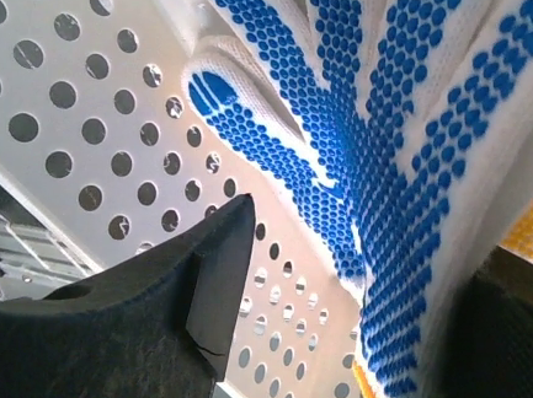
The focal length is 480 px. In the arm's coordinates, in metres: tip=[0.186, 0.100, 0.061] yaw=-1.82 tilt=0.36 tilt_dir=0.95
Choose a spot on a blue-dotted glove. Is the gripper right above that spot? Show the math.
Blue-dotted glove: pixel (323, 98)
Spot straight below the gripper: (350, 165)
Offset right in the image ~ -0.010 m
Offset up in the image ~ 0.026 m
Image right, in the arm's axes = (cos(yaw), sin(yaw)) = (cos(-1.82), sin(-1.82)) = (-0.247, -0.969)
Image up, in the arm's axes = (-sin(yaw), cos(yaw)) = (0.969, -0.247)
Move = offset right * image right + offset up * image up = -0.010 * (-0.247, -0.969) + 0.026 * (0.969, -0.247) = (0.028, 0.003) m
Goal = tip + move = (0.186, 0.100) + (0.028, 0.003) = (0.214, 0.103) m
Distance to move = sqrt(0.028**2 + 0.003**2) = 0.028 m
Lined up (within 0.02 m)? 0.028 >= 0.02, so no
